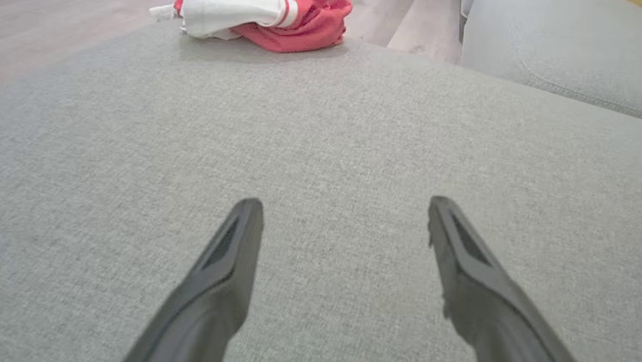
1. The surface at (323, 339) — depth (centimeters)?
18.7 cm or so.
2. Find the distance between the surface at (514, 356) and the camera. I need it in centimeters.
About 6.4 cm.
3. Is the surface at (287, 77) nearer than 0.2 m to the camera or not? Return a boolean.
False
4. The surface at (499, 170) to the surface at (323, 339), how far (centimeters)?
Approximately 17.7 cm.
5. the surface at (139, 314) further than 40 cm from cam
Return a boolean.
False
